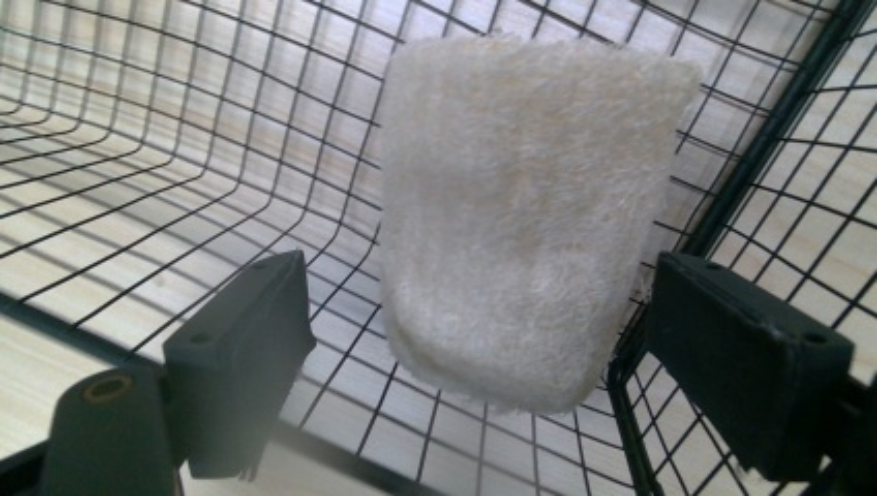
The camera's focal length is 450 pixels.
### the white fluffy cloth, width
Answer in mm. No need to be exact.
Approximately 57 millimeters.

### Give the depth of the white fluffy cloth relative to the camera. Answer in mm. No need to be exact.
Approximately 83 millimeters.

